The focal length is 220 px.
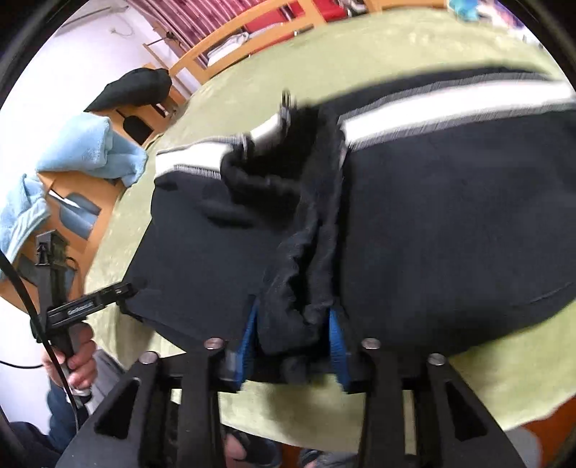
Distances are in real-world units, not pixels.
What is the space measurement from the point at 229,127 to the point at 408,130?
1.110ft

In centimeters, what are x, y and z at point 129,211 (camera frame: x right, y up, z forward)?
(-45.0, 9.3, 49.0)

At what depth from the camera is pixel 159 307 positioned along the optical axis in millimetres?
174

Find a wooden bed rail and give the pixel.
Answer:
(232, 57)

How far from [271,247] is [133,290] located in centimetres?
16.8

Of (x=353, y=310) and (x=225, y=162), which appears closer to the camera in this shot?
(x=353, y=310)

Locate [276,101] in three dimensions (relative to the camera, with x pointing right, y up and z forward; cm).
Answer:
(-2.9, 25.5, 33.6)

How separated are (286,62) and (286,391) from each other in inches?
28.53

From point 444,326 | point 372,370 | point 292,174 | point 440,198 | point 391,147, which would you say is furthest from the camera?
point 292,174

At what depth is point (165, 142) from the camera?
67.3cm

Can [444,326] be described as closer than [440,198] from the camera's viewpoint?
Yes

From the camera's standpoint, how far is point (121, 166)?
60.1 cm

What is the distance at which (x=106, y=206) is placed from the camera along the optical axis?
0.610 meters

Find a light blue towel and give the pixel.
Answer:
(89,147)

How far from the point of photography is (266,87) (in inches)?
16.33

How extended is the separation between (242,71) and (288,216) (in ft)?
2.877

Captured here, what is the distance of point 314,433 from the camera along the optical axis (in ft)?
0.323

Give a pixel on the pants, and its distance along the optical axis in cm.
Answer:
(449, 223), 10.7 cm

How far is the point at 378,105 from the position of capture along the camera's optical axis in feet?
0.576

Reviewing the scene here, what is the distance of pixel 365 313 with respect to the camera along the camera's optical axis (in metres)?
0.113
